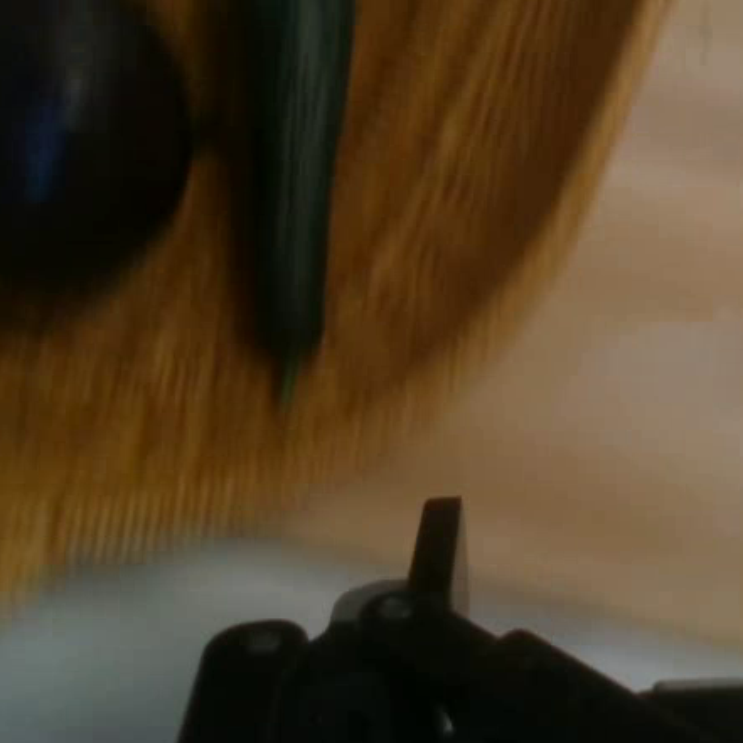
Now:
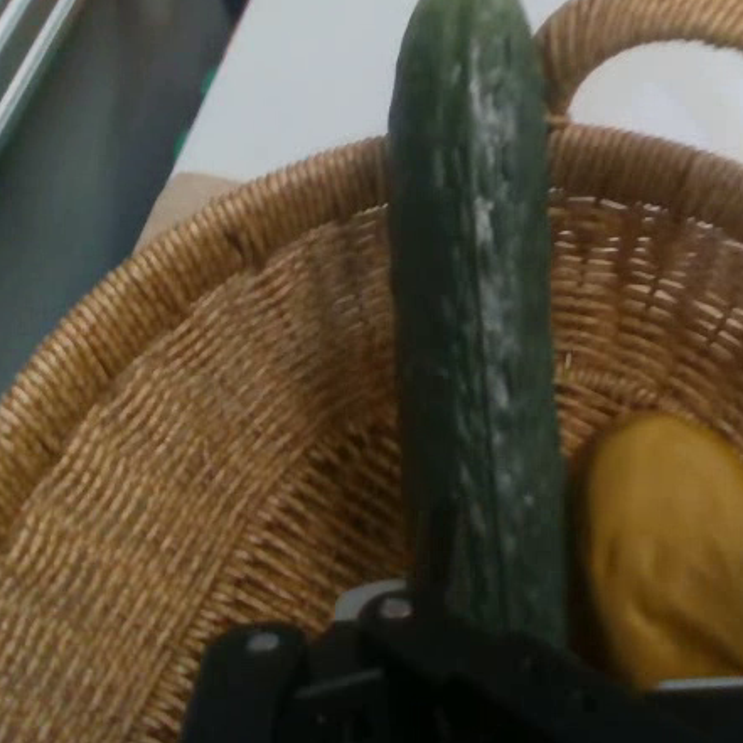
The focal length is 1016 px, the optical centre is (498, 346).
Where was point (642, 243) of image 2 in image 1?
out of view
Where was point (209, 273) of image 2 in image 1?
out of view
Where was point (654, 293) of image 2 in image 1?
out of view
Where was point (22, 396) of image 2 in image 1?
out of view
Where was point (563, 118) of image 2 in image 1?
out of view
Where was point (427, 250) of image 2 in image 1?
out of view
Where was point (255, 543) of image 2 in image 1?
out of view
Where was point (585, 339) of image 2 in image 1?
out of view
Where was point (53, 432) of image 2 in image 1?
out of view
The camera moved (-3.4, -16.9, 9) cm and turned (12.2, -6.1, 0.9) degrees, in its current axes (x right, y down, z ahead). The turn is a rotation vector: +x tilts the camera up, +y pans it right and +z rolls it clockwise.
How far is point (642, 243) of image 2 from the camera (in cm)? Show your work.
Same point in image 1: out of view, so can't triangulate
Estimated depth ≈ 29.9 cm
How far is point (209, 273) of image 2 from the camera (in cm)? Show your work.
Same point in image 1: out of view, so can't triangulate
Estimated depth ≈ 27.5 cm
